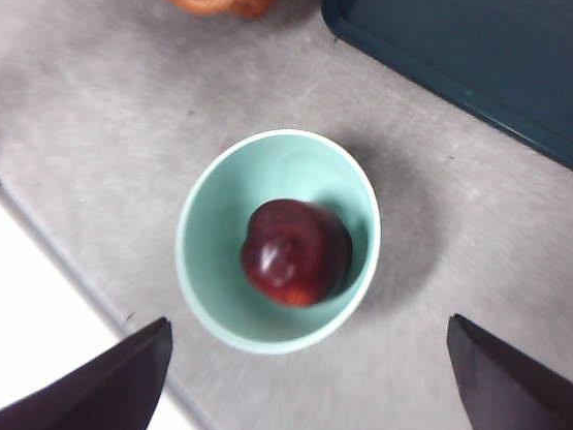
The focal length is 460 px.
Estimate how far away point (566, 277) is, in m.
0.25
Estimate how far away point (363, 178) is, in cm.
24.5
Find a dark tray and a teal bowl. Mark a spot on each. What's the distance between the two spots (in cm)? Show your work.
Dark tray: pixel (530, 51), depth ≈ 27.3 cm
Teal bowl: pixel (297, 164), depth ≈ 28.6 cm
Gap in the image plane ≈ 15.1 cm
Depth gap = 28.6 − 27.3 = 1.3 cm
Straight-line distance = √(gap in the image plane² + depth gap²) = √(15.1² + 1.3²) = 15.2 cm
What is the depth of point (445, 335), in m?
0.26
